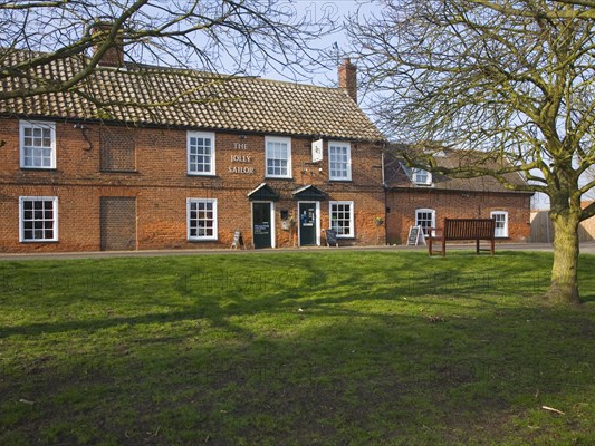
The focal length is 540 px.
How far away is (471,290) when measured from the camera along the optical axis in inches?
418

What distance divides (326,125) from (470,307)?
17.4 m

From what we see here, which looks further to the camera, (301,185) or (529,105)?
(301,185)

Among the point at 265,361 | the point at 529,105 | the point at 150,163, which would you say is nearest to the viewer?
the point at 265,361

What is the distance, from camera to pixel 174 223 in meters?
21.6

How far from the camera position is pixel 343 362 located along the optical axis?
571 cm

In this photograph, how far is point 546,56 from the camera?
815cm

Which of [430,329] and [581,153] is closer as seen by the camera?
[430,329]

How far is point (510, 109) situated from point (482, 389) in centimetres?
547

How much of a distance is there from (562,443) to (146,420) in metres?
3.13

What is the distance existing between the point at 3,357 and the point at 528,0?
7.16 metres

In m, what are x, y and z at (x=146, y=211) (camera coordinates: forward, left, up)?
(21.06, 5.93, 0.46)

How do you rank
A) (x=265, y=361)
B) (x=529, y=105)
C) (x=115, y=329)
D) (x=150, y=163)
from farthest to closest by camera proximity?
1. (x=150, y=163)
2. (x=529, y=105)
3. (x=115, y=329)
4. (x=265, y=361)

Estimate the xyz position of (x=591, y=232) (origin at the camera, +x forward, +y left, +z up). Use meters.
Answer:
(37.36, -20.38, -0.66)

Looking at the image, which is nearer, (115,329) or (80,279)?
(115,329)

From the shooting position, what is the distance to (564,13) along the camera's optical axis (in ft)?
17.4

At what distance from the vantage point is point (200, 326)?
7.18 m

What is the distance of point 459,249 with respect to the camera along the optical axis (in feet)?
67.0

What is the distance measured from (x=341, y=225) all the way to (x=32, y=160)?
13.2 m

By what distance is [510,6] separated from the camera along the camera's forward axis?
633cm

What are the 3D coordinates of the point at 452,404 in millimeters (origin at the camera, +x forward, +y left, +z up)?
(4656, -1344, -1572)

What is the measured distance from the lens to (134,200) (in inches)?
824

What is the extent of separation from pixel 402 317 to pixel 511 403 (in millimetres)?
3177
